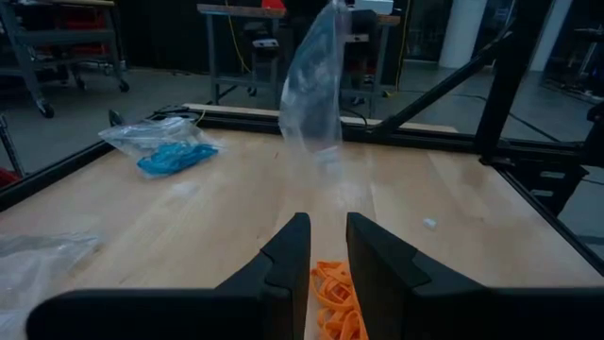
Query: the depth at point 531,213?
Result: 449 millimeters
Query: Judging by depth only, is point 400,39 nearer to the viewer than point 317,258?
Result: no
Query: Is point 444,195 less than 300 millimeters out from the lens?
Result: no
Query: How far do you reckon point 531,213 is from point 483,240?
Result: 129 millimeters
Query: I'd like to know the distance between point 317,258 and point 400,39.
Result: 4543 millimeters
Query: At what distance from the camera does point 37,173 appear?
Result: 439 millimeters
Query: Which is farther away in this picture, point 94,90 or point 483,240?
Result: point 94,90
